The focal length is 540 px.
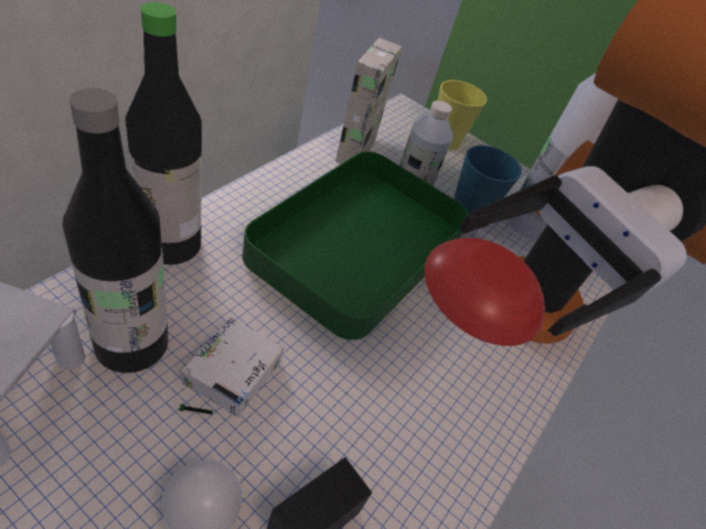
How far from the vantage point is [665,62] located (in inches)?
15.75

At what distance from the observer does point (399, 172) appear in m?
0.845

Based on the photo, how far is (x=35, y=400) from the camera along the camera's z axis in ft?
1.718

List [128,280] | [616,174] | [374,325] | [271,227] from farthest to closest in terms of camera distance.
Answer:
1. [271,227]
2. [374,325]
3. [616,174]
4. [128,280]

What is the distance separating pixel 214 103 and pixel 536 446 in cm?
127.4

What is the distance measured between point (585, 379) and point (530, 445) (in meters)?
1.299

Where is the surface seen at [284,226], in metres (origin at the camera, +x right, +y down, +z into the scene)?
(-0.097, -0.054, 0.755)

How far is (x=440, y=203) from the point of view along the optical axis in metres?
0.828

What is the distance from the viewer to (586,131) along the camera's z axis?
2.350 feet

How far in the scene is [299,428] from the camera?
561 mm

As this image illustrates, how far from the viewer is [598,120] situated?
2.298ft

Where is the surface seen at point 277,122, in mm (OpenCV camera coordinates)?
(-176, -330, 1247)

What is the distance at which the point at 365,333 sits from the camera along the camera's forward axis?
651 mm

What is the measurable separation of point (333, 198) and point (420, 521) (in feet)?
1.539

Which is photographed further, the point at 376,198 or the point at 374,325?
the point at 376,198

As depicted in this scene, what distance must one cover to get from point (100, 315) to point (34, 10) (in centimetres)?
44.9

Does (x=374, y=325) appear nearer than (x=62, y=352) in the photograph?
No

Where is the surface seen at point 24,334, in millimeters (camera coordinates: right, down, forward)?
(-299, 64, 487)

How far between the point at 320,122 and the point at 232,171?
1318mm

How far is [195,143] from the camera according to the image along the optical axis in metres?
0.566

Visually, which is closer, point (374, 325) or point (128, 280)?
point (128, 280)

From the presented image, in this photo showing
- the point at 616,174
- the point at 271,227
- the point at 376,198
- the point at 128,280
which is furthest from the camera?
the point at 376,198

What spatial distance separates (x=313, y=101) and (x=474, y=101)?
1.721 m
